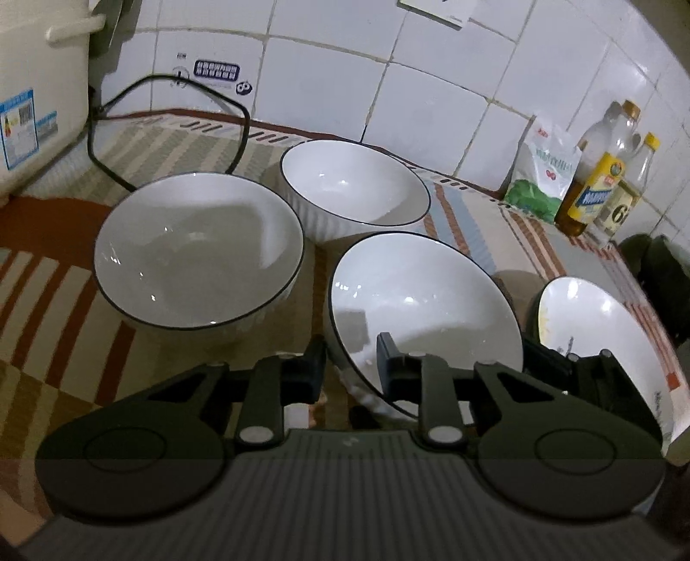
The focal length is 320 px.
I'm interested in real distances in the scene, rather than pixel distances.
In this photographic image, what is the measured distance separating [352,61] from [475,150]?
8.53 inches

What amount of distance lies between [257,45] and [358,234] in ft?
0.97

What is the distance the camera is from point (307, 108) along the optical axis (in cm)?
37.7

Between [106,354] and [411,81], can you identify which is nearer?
[106,354]

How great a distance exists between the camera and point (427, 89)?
1.182ft

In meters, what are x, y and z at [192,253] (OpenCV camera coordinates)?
(-0.100, -0.008, 0.190)

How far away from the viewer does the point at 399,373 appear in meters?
0.10

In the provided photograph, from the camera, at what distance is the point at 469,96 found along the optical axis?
1.195ft

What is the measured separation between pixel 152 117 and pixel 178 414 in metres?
0.42

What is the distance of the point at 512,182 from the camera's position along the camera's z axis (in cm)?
44.0

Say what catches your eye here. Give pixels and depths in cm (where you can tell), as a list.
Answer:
- bottles (600, 186): 38.1 cm
- rice cooker (39, 86)

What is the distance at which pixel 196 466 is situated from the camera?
0.05 m

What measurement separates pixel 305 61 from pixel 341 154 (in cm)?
16.7

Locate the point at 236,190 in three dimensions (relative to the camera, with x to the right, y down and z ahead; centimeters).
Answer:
(-7.1, -4.9, 19.4)

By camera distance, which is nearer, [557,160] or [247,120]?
[247,120]

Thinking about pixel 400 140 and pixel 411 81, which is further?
pixel 400 140

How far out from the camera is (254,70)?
33.3 cm

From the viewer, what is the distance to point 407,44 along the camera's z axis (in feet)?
1.04
